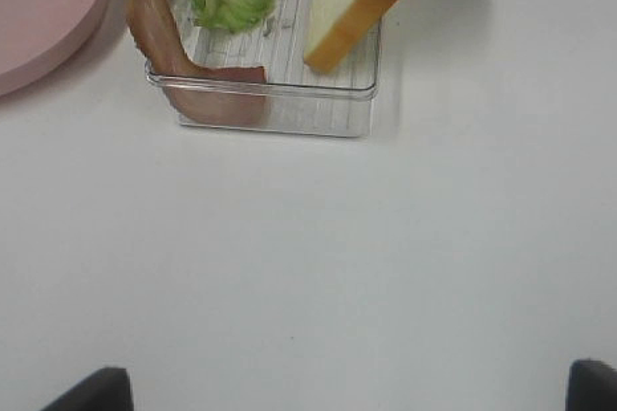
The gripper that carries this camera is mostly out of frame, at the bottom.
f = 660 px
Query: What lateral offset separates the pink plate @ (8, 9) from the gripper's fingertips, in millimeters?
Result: left by 220
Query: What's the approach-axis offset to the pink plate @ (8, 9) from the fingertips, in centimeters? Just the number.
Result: 38.0
